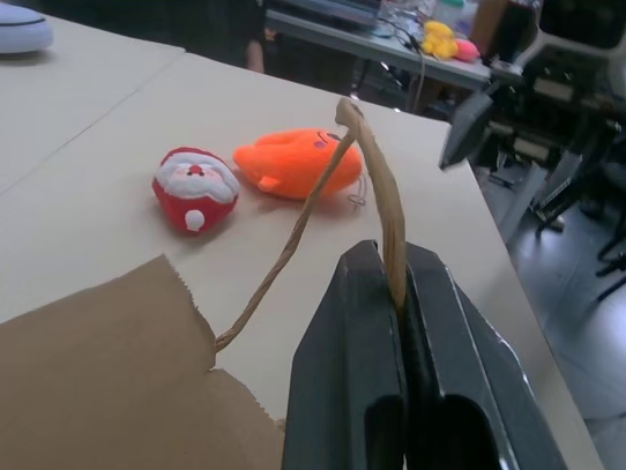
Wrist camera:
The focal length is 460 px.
Next: the surface at (x=371, y=148) or the surface at (x=341, y=217), which is closer to the camera? The surface at (x=371, y=148)
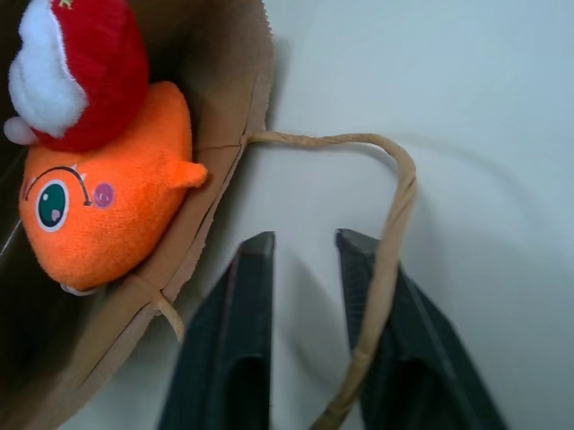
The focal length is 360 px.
Next: the surface at (x=389, y=252) or the surface at (x=108, y=139), which is closer to the camera? The surface at (x=389, y=252)
